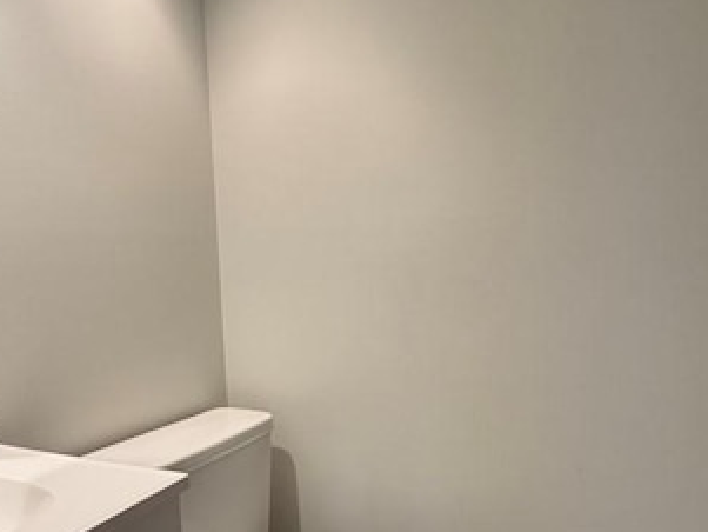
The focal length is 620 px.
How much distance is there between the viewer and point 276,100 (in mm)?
1787

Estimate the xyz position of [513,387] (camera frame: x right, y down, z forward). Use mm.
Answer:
(385, 301, 1566)

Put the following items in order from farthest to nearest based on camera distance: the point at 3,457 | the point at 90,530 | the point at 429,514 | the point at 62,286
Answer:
the point at 429,514 → the point at 62,286 → the point at 3,457 → the point at 90,530

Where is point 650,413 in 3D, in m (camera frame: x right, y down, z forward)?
(0.66, 0.33, 1.45)

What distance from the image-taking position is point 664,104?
4.62 feet

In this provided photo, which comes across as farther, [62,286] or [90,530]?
[62,286]

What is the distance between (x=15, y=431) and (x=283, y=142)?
1.02 metres

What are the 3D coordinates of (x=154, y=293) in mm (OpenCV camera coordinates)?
(-544, 75, 1634)

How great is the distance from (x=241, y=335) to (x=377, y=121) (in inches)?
29.5

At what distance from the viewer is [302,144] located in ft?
5.77

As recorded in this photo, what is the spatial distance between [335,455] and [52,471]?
0.88m

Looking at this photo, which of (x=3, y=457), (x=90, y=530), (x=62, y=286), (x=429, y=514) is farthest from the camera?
(x=429, y=514)

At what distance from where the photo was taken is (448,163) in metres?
1.60

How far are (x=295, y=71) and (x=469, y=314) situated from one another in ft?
2.70

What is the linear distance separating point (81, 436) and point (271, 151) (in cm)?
92

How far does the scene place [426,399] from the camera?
5.42ft

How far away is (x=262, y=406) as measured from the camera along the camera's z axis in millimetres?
1854

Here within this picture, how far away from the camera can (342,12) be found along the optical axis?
1.69 m

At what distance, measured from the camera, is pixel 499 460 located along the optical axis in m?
1.59

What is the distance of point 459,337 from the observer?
63.4 inches

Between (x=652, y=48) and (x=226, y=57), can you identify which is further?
(x=226, y=57)

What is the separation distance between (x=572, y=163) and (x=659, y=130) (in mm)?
182

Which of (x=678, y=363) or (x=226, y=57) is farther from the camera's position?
(x=226, y=57)
